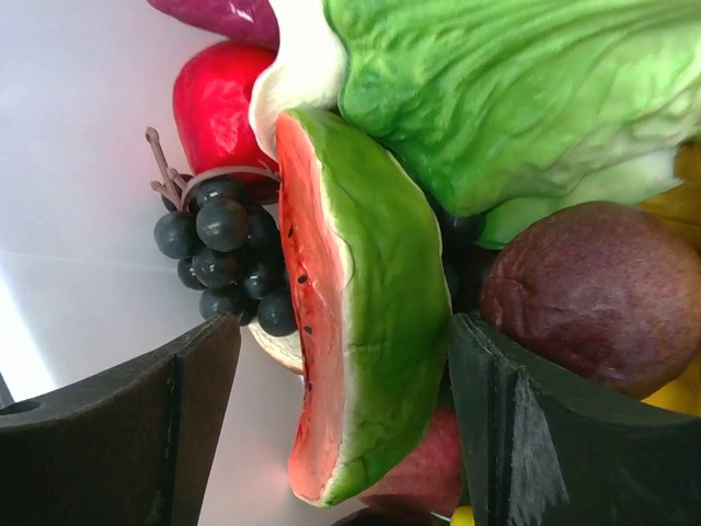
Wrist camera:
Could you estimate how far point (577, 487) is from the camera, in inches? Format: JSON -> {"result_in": 2.4}
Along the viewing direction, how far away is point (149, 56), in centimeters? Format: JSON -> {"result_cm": 19.5}
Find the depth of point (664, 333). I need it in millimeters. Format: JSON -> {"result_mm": 108}
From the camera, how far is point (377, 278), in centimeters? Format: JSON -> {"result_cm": 13.1}
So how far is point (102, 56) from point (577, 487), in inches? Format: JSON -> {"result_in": 8.2}
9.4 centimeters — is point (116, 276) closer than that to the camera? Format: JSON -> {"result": false}
